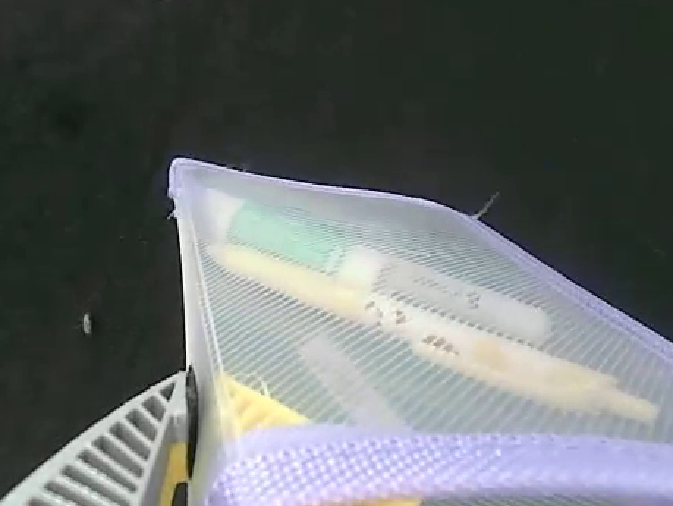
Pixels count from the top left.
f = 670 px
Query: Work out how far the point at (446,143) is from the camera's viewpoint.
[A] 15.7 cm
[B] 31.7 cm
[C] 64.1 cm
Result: B
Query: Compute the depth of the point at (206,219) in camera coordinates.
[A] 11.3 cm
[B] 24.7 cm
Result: B
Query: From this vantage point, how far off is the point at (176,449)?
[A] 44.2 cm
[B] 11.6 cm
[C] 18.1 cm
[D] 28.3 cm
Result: B
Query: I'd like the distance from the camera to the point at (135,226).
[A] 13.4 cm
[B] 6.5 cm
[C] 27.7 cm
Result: C
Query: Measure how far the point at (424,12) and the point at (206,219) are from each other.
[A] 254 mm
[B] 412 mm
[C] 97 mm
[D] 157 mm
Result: D
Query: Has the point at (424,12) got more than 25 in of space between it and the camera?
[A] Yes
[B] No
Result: B
